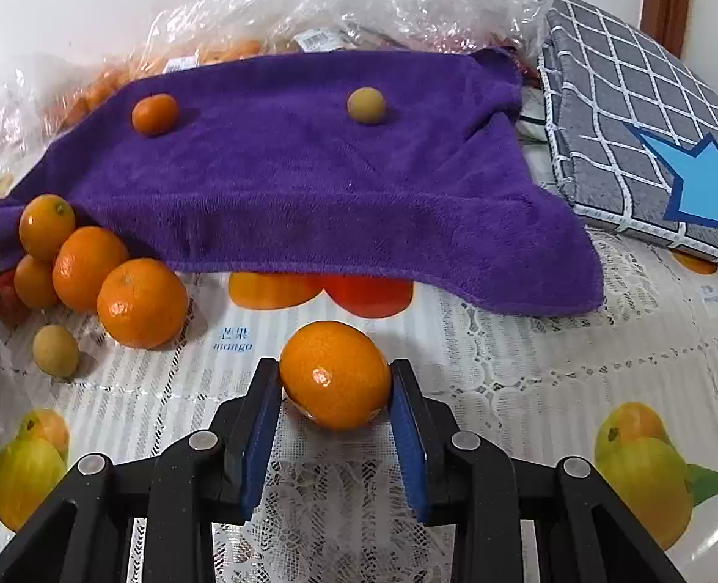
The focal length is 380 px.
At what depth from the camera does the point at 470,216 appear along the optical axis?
0.438 ft

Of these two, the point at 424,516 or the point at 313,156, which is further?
the point at 313,156

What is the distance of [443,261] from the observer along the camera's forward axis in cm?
14.5

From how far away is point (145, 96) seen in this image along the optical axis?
0.932 ft

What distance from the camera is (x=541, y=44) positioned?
245mm

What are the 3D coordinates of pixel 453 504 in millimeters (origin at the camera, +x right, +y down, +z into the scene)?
(19, 43, 65)

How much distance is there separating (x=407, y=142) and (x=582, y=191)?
0.11 metres

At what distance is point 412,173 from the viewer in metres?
0.20

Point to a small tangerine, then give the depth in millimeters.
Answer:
(154, 115), 246 millimeters

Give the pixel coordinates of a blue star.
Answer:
(669, 162)

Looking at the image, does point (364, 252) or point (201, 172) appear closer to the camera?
point (364, 252)

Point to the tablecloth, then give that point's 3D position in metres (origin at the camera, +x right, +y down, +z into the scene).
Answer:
(510, 346), at (0.059, 0.022, 0.138)

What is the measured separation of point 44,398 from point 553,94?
36.7 centimetres

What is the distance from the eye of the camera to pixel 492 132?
0.18 meters

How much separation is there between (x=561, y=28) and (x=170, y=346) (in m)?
0.37

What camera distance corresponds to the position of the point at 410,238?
14.5cm

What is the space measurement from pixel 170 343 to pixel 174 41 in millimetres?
383

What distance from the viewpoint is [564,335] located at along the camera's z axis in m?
0.14

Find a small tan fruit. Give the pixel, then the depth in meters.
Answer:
(366,104), 0.227 meters

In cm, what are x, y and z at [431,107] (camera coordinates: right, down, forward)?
(5.4, -13.2, 24.6)

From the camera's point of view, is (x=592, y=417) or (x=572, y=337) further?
(x=572, y=337)
